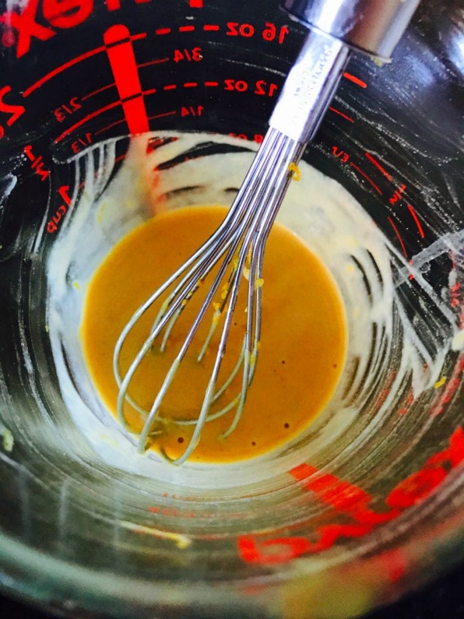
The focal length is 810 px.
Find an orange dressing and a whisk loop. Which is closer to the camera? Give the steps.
Orange dressing: at (281, 347), depth ≈ 25.9 cm
Whisk loop: at (237, 252), depth ≈ 23.2 cm
Comparison: 23.2 < 25.9
Closer to the camera: whisk loop
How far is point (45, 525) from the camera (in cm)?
17.0
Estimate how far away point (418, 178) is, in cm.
23.2
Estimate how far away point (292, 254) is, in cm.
27.3
